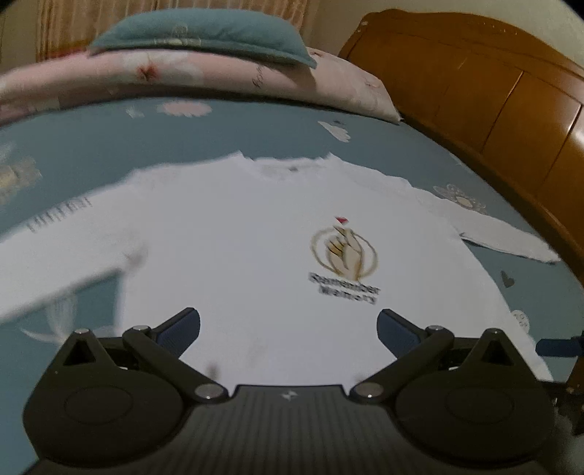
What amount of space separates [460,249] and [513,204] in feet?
1.761

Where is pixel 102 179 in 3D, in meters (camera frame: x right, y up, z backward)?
(-0.274, 0.097, -0.321)

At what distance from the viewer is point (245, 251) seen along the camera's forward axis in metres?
0.279

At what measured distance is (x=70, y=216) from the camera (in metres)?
0.248

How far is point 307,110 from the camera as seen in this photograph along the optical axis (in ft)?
2.540

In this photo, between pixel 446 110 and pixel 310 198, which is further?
pixel 446 110

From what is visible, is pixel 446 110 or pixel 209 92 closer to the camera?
pixel 209 92

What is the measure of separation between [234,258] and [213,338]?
92 millimetres

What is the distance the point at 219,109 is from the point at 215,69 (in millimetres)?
151

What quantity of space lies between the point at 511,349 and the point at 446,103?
1114 millimetres

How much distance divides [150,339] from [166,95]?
819 millimetres

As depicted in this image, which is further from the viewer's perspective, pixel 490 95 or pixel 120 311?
pixel 490 95

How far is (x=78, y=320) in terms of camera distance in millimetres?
173

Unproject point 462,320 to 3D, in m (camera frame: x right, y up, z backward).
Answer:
(0.204, -0.087, -0.264)

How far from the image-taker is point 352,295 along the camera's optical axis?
265mm

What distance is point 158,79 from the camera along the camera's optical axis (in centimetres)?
60.6

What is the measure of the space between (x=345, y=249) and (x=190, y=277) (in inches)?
6.92

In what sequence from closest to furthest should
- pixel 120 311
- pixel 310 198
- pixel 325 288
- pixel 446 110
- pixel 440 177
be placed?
1. pixel 120 311
2. pixel 325 288
3. pixel 310 198
4. pixel 440 177
5. pixel 446 110

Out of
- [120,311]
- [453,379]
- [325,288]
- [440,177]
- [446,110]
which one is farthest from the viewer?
[446,110]

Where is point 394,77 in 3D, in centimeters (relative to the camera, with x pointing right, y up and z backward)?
(50.8, 81.4, -105.4)

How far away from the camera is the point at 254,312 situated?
8.99 inches

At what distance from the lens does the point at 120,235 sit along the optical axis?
0.821 feet

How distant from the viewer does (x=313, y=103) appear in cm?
86.5
